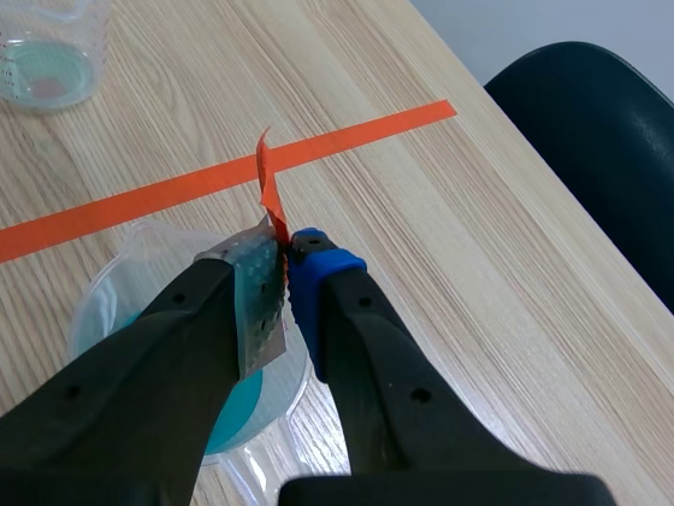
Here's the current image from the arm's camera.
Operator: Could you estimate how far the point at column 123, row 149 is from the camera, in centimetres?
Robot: ~30.6 cm
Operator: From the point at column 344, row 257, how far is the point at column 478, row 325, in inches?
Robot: ~10.4 in
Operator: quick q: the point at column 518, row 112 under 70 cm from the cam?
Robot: yes
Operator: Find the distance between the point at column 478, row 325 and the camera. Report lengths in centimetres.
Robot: ~34.5 cm
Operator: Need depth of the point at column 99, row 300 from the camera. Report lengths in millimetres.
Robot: ~175 mm
